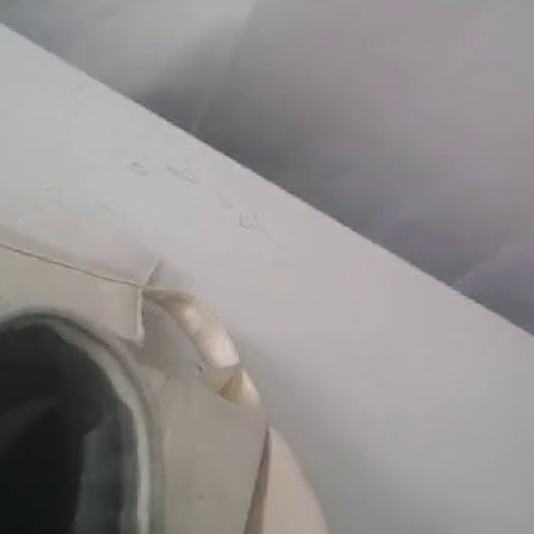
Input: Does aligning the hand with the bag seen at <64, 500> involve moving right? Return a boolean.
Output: false
